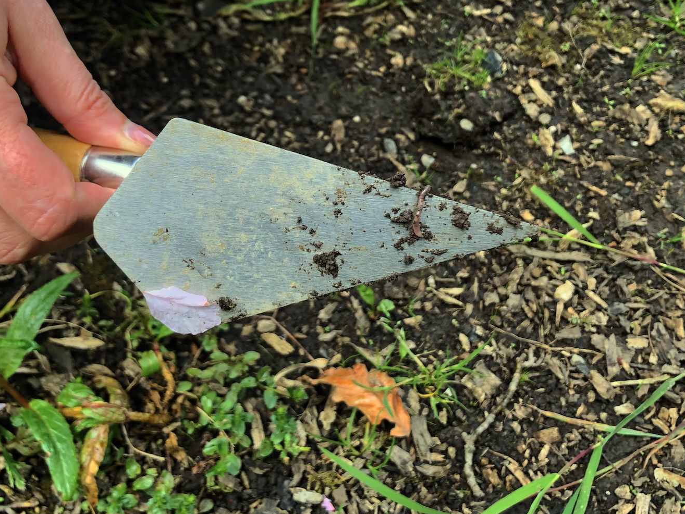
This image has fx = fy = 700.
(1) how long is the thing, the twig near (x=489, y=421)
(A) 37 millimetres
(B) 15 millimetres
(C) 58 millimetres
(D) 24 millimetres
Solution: C
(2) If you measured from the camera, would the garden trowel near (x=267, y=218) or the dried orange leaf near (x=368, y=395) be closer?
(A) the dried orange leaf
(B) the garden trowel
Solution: B
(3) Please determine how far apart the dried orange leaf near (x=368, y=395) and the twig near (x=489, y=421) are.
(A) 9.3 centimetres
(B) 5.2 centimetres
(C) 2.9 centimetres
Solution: B
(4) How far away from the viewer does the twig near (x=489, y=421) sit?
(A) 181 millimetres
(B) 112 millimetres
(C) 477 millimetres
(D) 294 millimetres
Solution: D
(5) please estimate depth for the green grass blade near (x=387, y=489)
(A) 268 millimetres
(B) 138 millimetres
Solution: A
